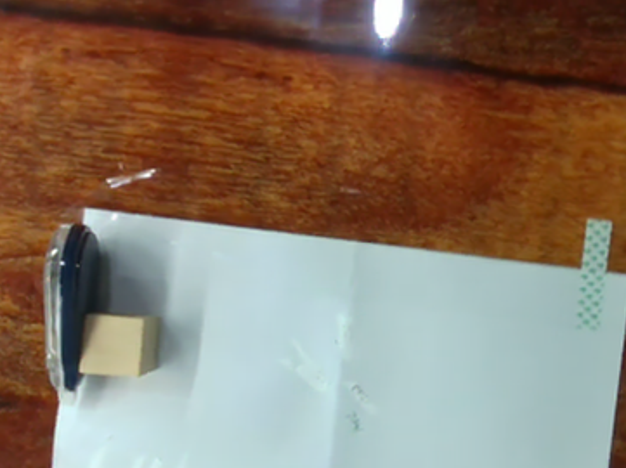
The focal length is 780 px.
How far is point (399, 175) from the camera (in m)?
0.423
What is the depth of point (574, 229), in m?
0.423
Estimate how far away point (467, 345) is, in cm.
42.4
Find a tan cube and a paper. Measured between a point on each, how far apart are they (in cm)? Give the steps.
Tan cube: at (122, 337), depth ~ 39.5 cm
Paper: at (380, 375), depth ~ 42.5 cm
Offset across the image ~ 13.2 cm
Depth offset = 42.5 - 39.5 = 3.0 cm
Total distance = sqrt(offset across the image**2 + depth offset**2) = sqrt(13.2**2 + 3.0**2) = 13.5 cm
